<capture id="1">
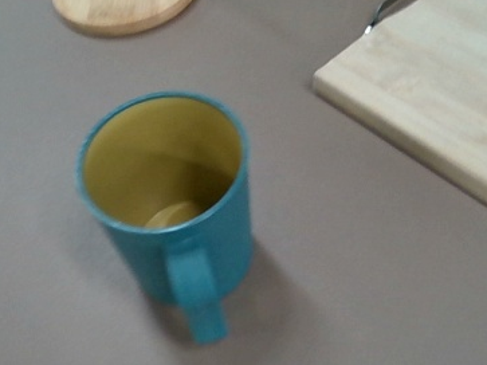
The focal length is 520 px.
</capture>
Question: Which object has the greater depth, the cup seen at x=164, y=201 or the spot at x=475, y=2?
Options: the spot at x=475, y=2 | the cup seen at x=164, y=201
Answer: the spot at x=475, y=2

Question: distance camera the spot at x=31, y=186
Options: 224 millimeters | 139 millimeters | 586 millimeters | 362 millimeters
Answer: 362 millimeters

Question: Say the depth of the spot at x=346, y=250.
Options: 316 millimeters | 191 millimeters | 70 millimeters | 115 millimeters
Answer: 316 millimeters

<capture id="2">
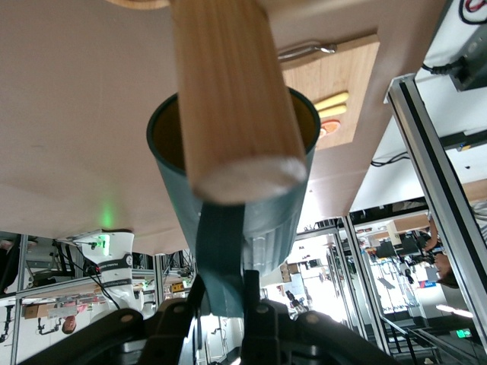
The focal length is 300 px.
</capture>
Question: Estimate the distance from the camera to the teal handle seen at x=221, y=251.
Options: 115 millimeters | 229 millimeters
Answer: 115 millimeters

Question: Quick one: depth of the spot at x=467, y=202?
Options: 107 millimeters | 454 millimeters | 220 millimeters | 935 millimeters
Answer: 454 millimeters

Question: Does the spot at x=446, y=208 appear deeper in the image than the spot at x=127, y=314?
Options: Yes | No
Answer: Yes

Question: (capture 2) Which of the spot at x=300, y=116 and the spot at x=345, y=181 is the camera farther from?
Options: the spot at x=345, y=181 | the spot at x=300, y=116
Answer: the spot at x=345, y=181

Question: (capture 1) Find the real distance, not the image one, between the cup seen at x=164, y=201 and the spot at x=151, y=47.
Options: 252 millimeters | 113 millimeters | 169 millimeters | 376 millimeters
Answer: 169 millimeters

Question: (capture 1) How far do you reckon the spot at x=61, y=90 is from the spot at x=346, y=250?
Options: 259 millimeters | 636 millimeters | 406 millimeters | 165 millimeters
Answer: 259 millimeters

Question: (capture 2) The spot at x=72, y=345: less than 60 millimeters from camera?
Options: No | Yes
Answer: No

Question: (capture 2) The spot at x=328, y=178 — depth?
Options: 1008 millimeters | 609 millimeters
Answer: 1008 millimeters

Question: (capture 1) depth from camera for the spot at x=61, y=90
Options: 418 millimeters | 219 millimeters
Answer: 418 millimeters

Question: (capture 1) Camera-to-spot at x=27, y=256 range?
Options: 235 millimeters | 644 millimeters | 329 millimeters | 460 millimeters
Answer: 329 millimeters

